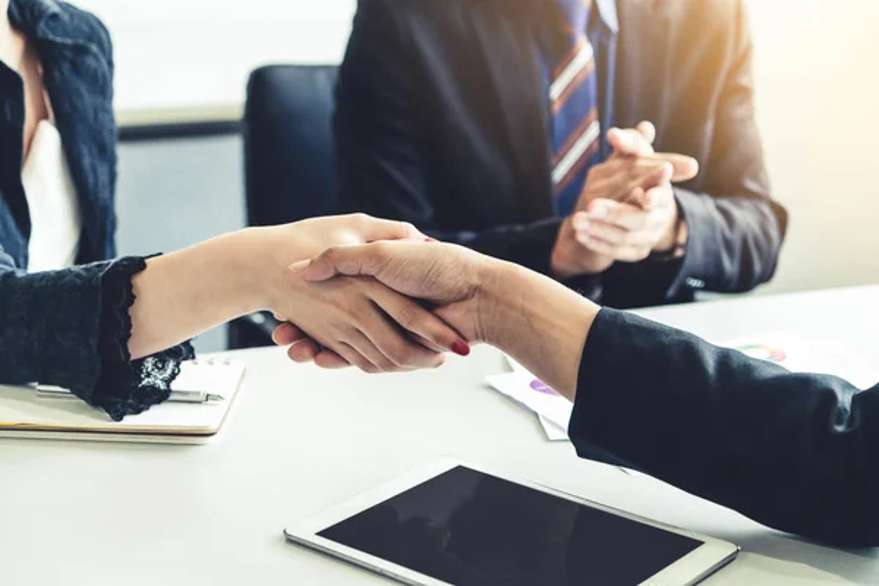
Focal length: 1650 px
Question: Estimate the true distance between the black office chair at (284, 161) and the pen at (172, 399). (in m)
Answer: ~0.62 m

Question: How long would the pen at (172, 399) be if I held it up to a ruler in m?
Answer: ~0.15 m

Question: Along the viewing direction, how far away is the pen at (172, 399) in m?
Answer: ~1.31 m

